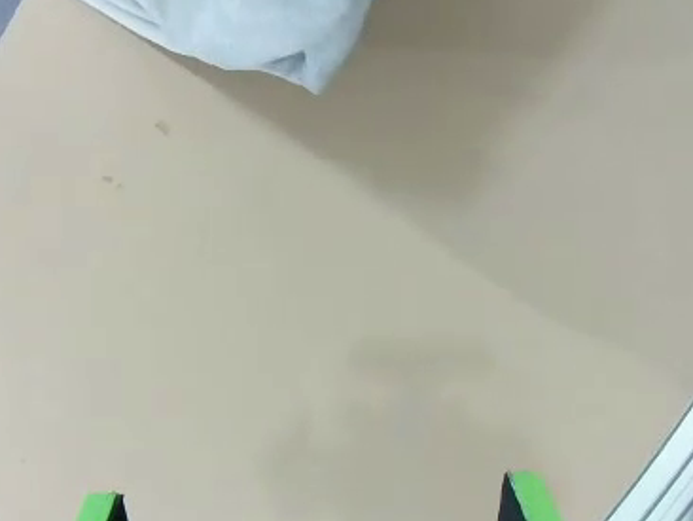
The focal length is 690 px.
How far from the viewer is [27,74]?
1.635ft

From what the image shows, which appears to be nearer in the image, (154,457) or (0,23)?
(154,457)

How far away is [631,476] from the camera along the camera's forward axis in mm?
398

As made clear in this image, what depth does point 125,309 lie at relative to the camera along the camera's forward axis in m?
0.477

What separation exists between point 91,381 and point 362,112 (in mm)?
279

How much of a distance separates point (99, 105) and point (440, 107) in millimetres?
251

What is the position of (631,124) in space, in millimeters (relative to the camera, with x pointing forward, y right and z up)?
(400, 180, 84)

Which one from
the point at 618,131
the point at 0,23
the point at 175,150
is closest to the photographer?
the point at 618,131

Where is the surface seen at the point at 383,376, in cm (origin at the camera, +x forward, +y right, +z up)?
(43.5, 2.5, -7.4)

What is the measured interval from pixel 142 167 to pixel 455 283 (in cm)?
23.3

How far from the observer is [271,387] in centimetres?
45.2

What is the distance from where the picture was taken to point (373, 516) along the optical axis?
0.437m

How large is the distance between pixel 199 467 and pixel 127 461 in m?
0.060

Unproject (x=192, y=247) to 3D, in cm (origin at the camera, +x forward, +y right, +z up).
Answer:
(46.5, -10.6, 0.9)

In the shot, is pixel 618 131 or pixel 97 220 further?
pixel 97 220

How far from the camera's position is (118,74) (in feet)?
1.571

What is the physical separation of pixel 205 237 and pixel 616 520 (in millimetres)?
416

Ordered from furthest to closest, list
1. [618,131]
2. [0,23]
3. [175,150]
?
[0,23] → [175,150] → [618,131]

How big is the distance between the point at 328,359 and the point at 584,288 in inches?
6.67

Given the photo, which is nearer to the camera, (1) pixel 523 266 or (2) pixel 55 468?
(1) pixel 523 266

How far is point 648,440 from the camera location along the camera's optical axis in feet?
1.299

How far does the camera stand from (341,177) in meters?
0.441

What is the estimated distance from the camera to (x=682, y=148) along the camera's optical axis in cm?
39.3
